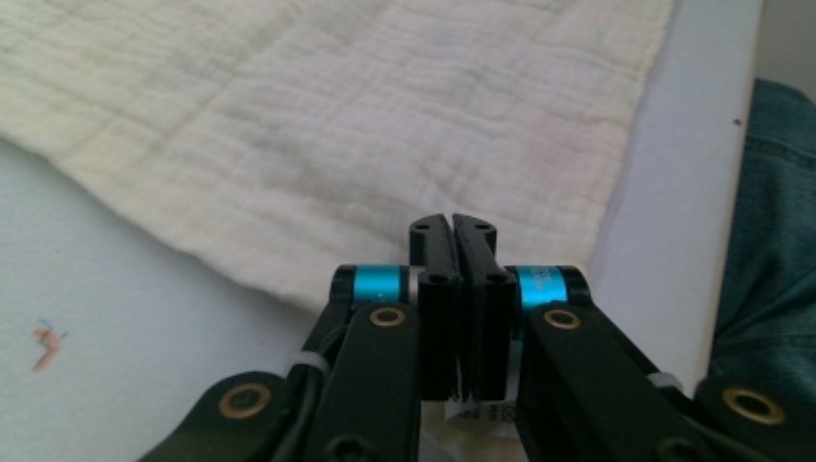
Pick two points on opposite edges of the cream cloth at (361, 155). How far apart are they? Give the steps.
Physical size ≈ 19.2 cm
Opposite edges: (43, 155), (622, 155)
Apparent size = 622 - 43 = 579 px
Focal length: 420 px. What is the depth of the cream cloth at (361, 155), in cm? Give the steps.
Depth = focal length × physical size / apparent size = 420 × 19.2 / 579 = 13.9 cm
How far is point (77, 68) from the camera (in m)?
0.154
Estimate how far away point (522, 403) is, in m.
0.077
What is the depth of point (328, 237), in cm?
12.3
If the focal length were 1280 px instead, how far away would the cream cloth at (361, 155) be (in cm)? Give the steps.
Depth = focal length × physical size / apparent size = 1280 × 19.2 / 579 = 42.4 cm
